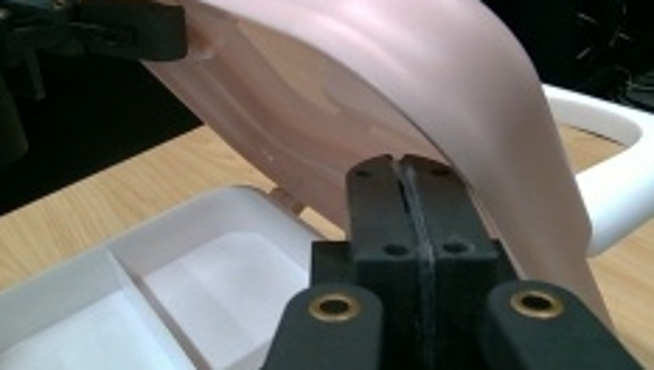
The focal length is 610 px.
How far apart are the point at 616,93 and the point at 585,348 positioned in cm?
198.2

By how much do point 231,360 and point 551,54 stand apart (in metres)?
1.58

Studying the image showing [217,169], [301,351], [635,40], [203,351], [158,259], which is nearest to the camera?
[301,351]

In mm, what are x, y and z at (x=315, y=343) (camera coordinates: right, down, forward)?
(-1, 16, 64)

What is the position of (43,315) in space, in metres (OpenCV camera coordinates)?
(-0.130, 0.060, 0.287)

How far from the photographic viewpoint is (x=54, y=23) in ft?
0.77

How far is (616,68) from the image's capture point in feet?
5.97

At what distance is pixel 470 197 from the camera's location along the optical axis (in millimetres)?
93

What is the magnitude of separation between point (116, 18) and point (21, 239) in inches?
14.80

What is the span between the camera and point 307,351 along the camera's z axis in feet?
0.21

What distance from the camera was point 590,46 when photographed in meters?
1.81

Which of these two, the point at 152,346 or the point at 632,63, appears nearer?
the point at 152,346

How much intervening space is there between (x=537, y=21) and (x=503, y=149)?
163.4 cm

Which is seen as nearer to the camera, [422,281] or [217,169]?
[422,281]

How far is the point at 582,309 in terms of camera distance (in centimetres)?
6.7

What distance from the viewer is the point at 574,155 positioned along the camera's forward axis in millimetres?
526

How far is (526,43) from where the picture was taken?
161.7 centimetres

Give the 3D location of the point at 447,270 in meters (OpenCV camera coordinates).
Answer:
(0.015, 0.011, 0.077)

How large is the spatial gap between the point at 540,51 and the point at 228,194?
1.50m

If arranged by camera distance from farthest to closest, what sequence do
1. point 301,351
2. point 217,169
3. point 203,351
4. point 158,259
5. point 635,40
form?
point 635,40
point 217,169
point 158,259
point 203,351
point 301,351

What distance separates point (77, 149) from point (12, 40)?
917 mm

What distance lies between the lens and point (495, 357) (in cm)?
6.8

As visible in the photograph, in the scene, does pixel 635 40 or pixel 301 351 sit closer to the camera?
pixel 301 351
